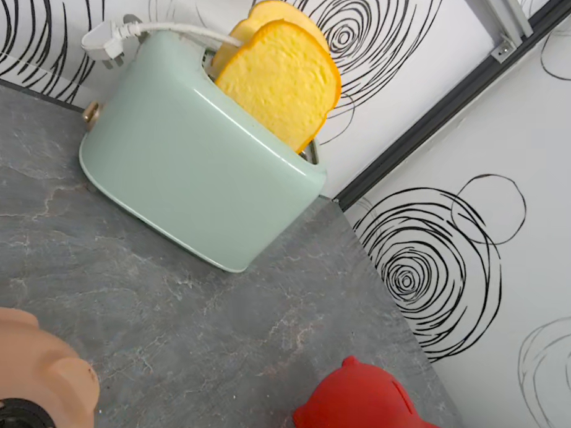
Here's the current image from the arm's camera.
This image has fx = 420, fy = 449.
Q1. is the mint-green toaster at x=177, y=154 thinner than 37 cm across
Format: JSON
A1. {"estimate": true}

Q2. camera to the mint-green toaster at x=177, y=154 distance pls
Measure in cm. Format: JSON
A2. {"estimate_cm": 39.1}

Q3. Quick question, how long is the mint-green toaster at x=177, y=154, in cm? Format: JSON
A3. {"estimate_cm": 21.3}

